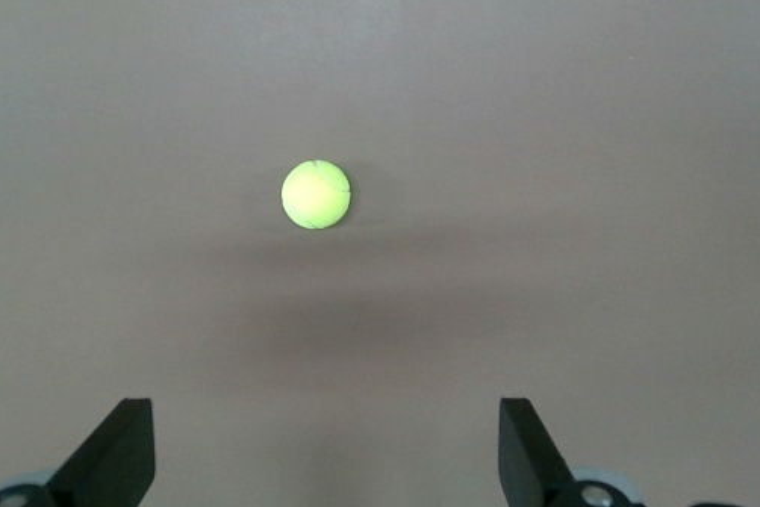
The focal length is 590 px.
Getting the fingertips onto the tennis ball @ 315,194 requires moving 3.7cm left, 2.1cm up and 39.0cm forward.
